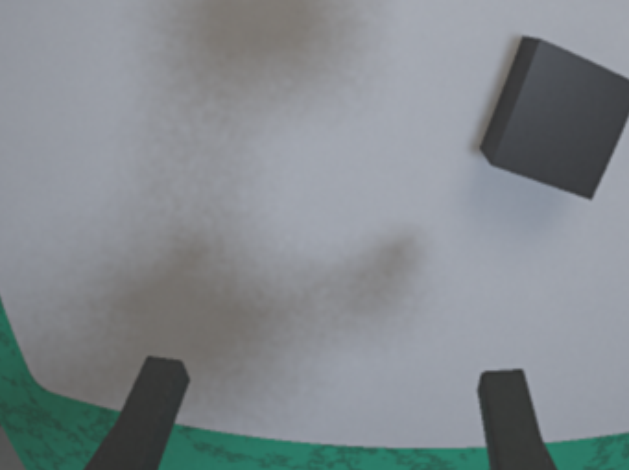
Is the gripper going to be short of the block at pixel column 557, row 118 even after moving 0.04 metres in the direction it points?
yes

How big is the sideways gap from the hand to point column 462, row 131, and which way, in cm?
right by 3.6 centimetres

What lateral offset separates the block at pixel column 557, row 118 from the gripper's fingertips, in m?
right by 0.060 metres

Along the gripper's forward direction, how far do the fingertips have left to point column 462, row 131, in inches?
3.0 inches

